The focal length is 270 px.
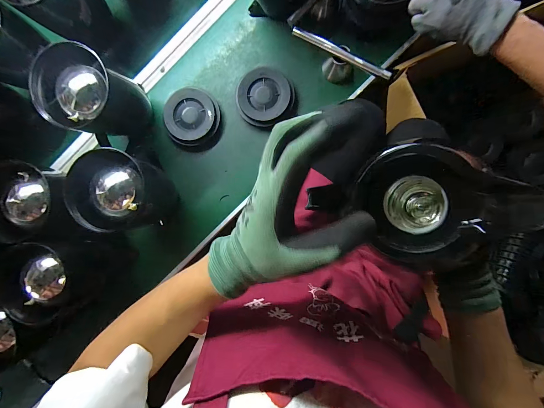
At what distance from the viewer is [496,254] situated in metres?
0.643

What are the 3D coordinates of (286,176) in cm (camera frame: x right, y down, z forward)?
(1.0, -1.9, 18.7)

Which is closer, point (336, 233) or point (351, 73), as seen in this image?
point (336, 233)

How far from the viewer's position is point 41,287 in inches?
18.08

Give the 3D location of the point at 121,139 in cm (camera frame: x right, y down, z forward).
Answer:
(-28.9, -12.4, 51.8)

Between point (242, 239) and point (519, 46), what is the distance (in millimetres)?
515

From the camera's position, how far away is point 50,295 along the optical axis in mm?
470

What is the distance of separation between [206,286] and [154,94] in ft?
1.662

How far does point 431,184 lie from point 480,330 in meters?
0.259

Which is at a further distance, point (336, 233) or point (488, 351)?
point (488, 351)

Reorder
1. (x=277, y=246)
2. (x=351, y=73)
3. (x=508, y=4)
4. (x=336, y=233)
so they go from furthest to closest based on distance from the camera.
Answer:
(x=351, y=73) → (x=508, y=4) → (x=277, y=246) → (x=336, y=233)

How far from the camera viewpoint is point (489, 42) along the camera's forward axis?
41.2 cm

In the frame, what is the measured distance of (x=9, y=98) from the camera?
557 mm

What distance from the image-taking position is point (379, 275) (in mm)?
479

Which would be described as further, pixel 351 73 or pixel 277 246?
pixel 351 73

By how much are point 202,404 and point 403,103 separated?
616mm

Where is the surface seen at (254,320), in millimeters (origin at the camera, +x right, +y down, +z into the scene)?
(-19, 125, 289)

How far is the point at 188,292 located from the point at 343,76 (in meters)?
0.513

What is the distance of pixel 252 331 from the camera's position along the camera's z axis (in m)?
0.267

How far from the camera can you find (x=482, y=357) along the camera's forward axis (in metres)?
0.322

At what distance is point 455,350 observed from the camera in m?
0.344

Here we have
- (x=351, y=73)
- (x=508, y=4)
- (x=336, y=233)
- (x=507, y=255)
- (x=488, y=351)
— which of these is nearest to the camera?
(x=336, y=233)

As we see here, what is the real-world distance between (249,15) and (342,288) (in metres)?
0.582
